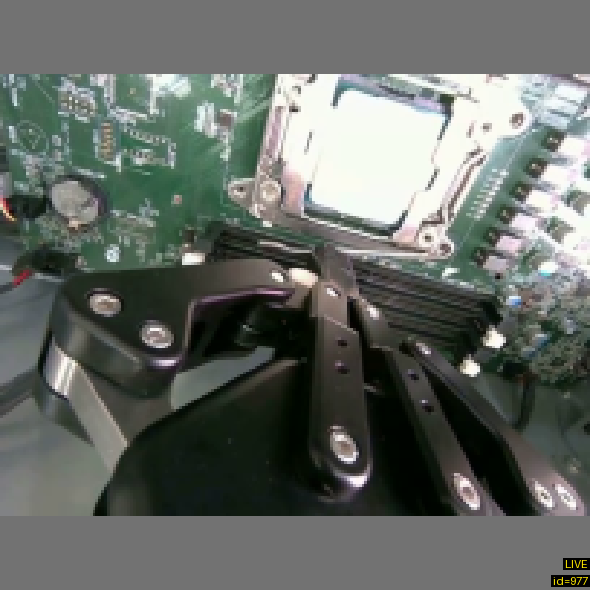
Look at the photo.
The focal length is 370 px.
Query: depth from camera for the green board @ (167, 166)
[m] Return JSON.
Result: {"estimate_m": 0.148}
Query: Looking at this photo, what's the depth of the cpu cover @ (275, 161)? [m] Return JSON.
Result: {"estimate_m": 0.140}
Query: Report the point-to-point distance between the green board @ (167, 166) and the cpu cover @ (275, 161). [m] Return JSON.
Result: {"estimate_m": 0.045}
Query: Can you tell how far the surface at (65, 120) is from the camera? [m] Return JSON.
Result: {"estimate_m": 0.140}
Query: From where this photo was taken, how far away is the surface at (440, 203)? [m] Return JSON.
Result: {"estimate_m": 0.146}
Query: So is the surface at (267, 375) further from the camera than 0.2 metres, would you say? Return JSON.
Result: {"estimate": false}
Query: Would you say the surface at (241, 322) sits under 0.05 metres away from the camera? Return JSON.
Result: {"estimate": false}
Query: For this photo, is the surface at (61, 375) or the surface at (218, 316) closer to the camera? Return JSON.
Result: {"estimate": "surface at (61, 375)"}
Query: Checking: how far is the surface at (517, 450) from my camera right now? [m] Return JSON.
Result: {"estimate_m": 0.086}
